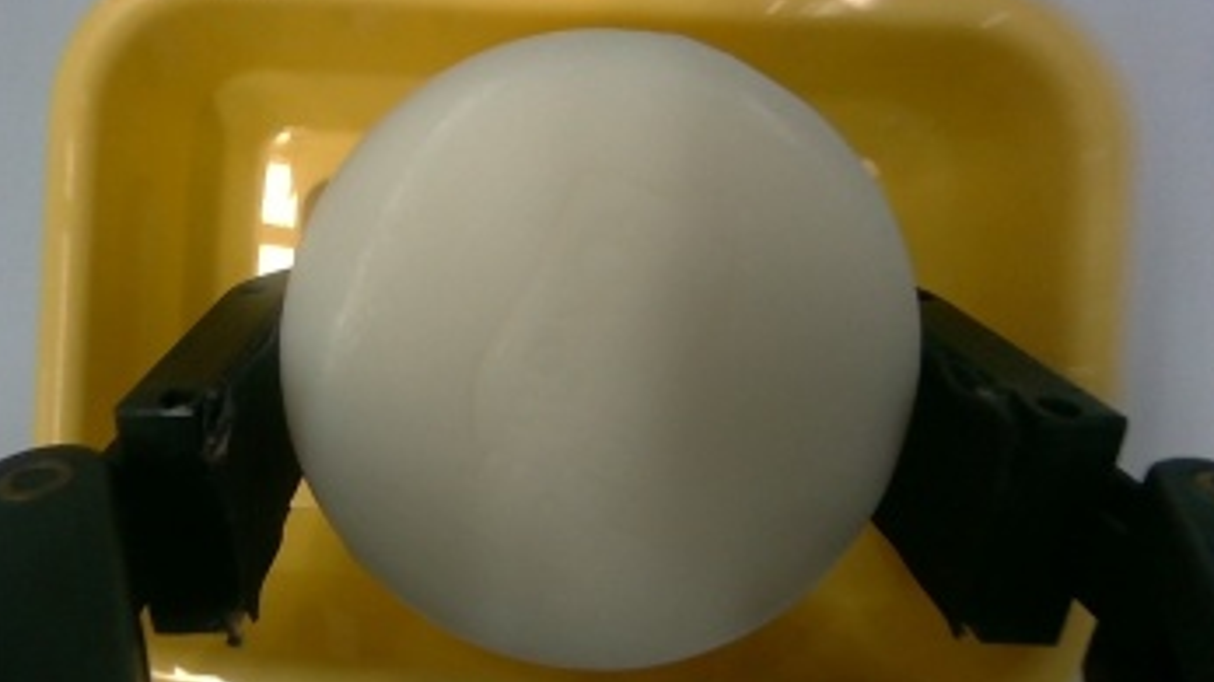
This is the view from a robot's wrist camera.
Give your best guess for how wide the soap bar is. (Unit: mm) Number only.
55

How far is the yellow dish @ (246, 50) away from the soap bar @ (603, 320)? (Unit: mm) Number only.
68

